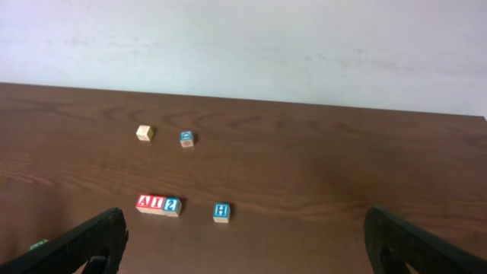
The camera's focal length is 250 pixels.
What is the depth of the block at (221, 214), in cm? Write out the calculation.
Actual span ≈ 4.0 cm
Edges: (221, 202), (221, 222)
Span in the image = 222 − 202 = 20 px
Distance from the camera = focal length × actual span / span in the image = 250 × 4.0 / 20 = 50.0 cm
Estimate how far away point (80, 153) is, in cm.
66.0
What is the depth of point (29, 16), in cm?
69.5
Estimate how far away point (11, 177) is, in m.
0.622
